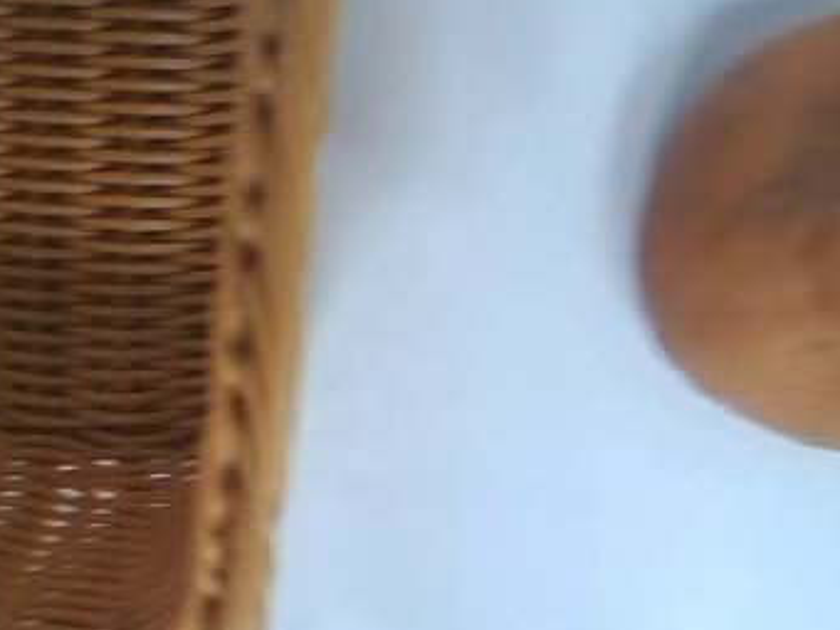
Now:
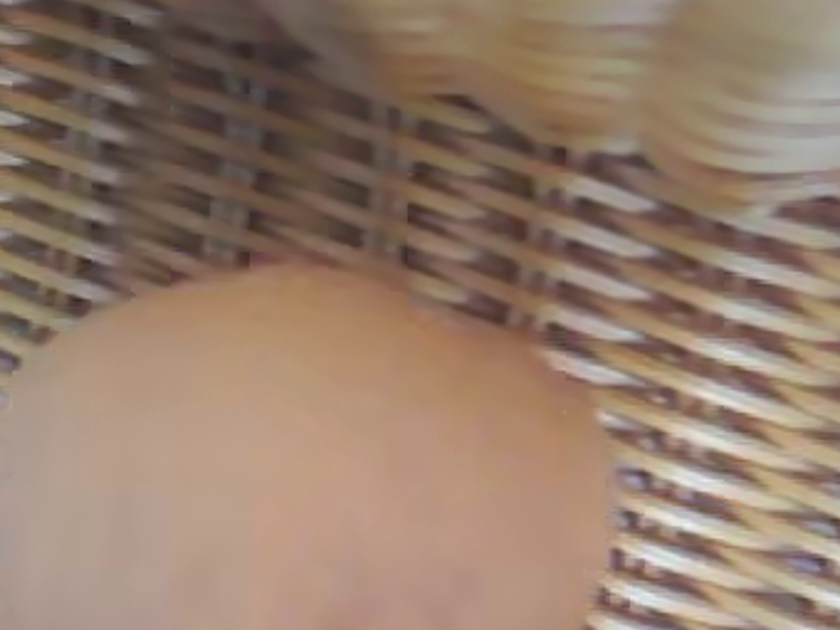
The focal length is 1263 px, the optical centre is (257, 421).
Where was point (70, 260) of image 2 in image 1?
out of view
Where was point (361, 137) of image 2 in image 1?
out of view
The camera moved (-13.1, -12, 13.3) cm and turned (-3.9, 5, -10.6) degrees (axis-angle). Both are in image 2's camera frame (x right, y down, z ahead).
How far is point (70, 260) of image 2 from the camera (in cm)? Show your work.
Match in image 1: out of view, so can't triangulate
Depth: about 17.4 cm
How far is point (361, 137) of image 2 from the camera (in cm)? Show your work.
Match in image 1: out of view, so can't triangulate
Depth: about 16.1 cm
